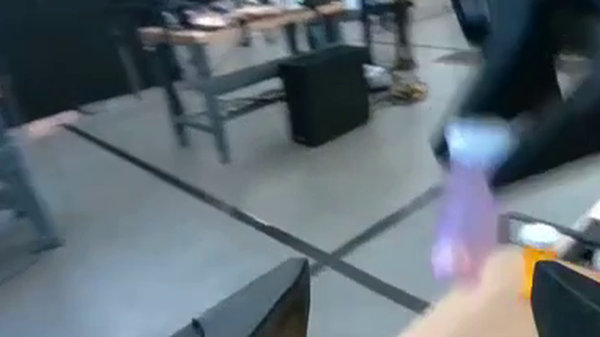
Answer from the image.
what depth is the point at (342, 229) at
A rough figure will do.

Its depth is about 96 inches.

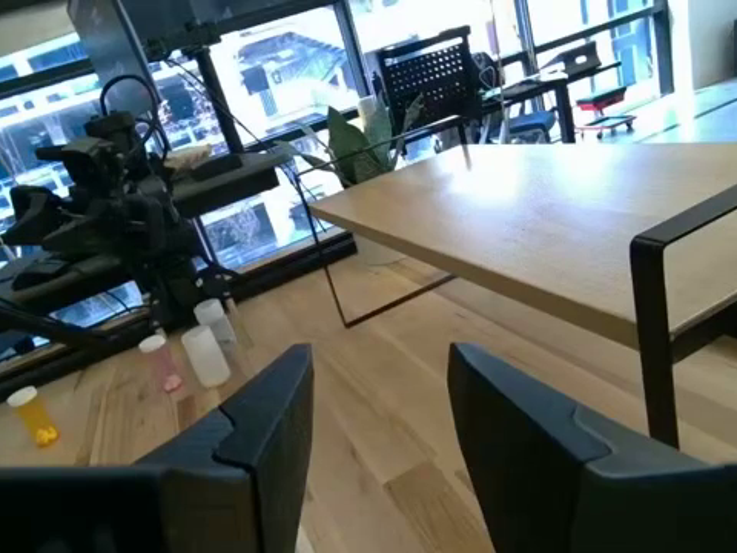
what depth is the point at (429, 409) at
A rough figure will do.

Its depth is about 16 inches.

